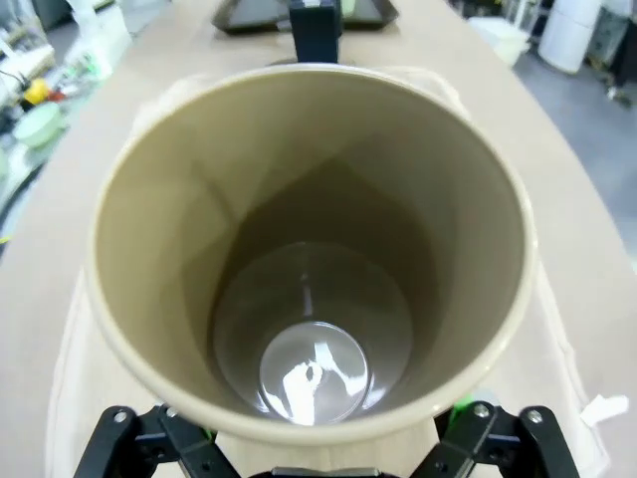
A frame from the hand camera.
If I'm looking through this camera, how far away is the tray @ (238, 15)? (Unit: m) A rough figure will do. ~0.51 m.
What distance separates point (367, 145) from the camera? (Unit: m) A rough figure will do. ~0.12 m.
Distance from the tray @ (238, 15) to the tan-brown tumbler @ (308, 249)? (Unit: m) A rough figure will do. ~0.54 m.
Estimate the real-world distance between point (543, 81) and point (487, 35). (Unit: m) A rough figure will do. ~0.59 m.
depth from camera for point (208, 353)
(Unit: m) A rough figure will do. ~0.13 m.
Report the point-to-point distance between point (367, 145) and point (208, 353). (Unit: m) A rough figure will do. ~0.09 m.
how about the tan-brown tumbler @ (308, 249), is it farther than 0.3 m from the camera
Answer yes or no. No.
